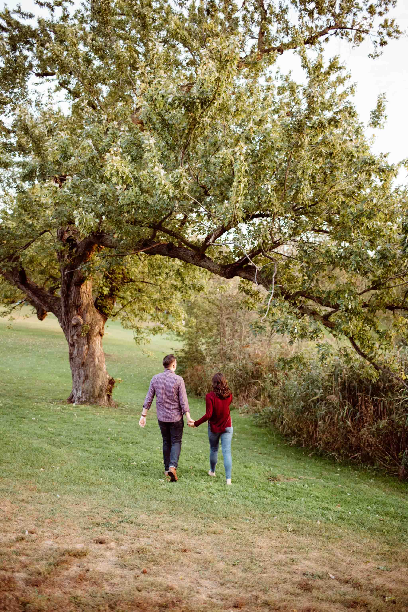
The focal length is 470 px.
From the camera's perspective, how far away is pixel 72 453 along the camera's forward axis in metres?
10.6

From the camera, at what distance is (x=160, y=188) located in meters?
8.47

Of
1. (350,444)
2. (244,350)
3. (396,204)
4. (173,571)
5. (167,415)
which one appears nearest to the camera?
(173,571)

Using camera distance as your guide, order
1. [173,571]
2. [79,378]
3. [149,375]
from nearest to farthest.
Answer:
[173,571]
[79,378]
[149,375]

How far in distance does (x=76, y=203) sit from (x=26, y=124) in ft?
12.0

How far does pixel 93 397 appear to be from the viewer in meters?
17.6

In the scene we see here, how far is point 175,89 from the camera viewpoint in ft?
30.1

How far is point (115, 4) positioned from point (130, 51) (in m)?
2.06

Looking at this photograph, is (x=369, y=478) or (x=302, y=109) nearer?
(x=302, y=109)

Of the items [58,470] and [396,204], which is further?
[396,204]

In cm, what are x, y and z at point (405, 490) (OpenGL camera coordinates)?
(456, -417, -1052)

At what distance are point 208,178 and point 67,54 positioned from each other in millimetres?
7771

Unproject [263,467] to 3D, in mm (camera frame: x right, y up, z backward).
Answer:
(1455, -3963, -11461)

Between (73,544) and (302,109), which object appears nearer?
(73,544)

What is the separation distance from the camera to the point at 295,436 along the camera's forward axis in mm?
14484

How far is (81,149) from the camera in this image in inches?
427

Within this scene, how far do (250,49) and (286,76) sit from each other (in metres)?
4.34

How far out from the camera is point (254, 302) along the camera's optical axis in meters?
13.2

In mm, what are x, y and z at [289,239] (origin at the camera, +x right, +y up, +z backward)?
(1814, 1410, -9844)

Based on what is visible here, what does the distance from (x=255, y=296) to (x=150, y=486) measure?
6490 millimetres

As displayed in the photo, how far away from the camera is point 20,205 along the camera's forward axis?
14141 mm

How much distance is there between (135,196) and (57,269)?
11907 mm

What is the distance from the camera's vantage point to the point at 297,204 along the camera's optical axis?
407 inches
